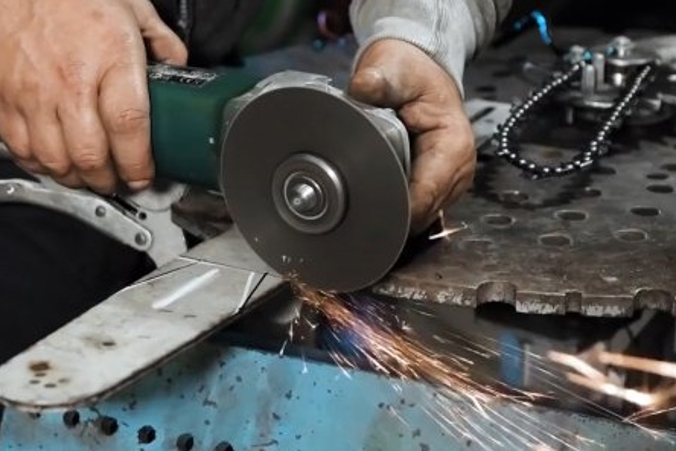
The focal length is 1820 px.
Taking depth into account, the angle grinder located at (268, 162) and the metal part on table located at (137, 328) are 4.8 inches apart.
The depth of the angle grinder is 41.5 inches.
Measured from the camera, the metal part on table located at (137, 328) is 41.1 inches away.
